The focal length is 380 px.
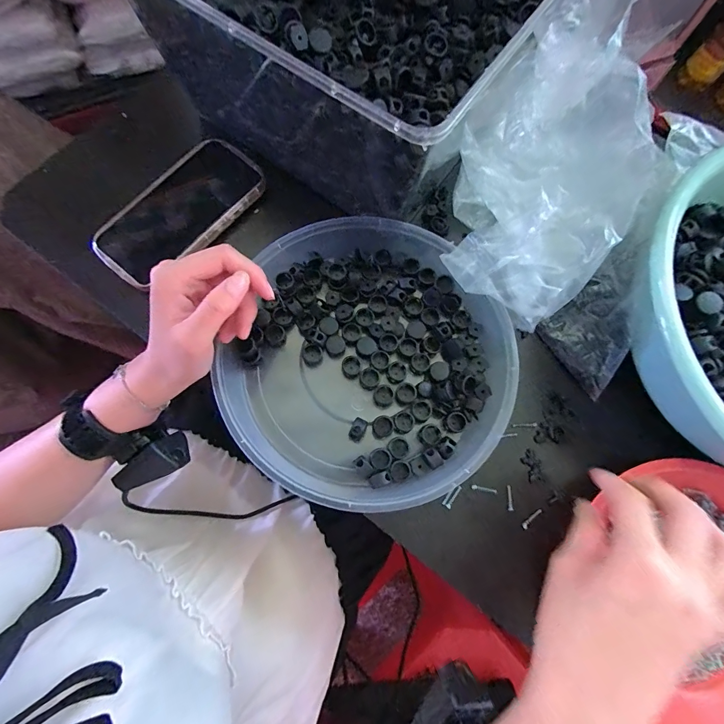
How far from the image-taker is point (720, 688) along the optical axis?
0.274 metres

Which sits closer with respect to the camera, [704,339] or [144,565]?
[704,339]

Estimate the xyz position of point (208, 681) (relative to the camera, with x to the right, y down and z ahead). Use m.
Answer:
(-0.107, 0.222, 0.262)

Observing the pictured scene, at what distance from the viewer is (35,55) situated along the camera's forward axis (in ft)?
2.066

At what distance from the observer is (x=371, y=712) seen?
0.498 meters

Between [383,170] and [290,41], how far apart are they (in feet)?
0.340

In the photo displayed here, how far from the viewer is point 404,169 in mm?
266

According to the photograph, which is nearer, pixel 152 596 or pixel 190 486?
pixel 152 596

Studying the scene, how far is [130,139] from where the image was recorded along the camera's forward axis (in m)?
0.374

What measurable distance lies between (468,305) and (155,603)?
13.46 inches

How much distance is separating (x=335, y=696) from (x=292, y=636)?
0.747 ft

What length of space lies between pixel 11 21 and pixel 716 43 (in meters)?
1.893

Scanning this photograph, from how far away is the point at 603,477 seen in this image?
0.816ft

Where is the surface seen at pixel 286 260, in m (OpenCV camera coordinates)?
(-0.066, -0.089, 0.330)

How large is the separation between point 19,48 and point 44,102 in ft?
0.332

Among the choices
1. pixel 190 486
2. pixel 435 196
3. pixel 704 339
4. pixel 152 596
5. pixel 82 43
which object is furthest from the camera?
pixel 82 43

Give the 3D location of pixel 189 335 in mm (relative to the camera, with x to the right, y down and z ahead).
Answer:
(-110, -17, 240)

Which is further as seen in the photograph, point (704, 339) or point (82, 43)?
point (82, 43)

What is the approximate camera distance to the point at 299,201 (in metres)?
0.366

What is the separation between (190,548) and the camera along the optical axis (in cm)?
36.8

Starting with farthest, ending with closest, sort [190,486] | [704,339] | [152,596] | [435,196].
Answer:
[190,486]
[435,196]
[152,596]
[704,339]

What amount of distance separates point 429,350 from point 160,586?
291 millimetres

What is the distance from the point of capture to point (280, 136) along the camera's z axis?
326 millimetres
